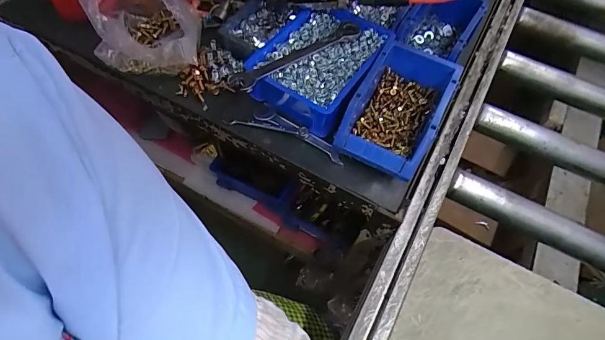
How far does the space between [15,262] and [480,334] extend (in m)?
0.446

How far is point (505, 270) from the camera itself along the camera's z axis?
448 mm

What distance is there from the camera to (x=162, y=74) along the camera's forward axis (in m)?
0.550

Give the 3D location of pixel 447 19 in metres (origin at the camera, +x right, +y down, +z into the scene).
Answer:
(0.253, -0.262, 0.624)

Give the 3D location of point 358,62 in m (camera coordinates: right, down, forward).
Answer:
(0.083, -0.158, 0.530)

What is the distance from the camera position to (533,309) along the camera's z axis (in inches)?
16.73

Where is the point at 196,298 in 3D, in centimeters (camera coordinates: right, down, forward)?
(-6.1, 7.5, 20.8)

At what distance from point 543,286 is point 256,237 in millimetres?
599

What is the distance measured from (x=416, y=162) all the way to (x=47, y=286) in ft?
1.323

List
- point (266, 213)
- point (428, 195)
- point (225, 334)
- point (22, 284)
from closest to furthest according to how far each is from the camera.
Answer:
point (22, 284), point (225, 334), point (428, 195), point (266, 213)

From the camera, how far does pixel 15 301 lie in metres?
0.141

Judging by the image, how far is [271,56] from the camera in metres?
0.508

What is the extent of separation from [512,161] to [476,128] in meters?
0.531

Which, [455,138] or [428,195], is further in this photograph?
[455,138]

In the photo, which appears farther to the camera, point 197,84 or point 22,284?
point 197,84

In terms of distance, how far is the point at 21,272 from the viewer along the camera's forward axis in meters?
0.139

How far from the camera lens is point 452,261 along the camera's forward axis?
0.452m

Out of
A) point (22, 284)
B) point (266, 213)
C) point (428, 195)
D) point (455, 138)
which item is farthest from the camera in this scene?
point (266, 213)

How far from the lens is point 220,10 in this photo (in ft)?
1.803

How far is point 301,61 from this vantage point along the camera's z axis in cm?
50.8

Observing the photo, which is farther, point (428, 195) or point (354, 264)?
point (354, 264)

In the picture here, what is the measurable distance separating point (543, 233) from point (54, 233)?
0.574m

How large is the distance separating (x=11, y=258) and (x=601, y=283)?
1.095 meters
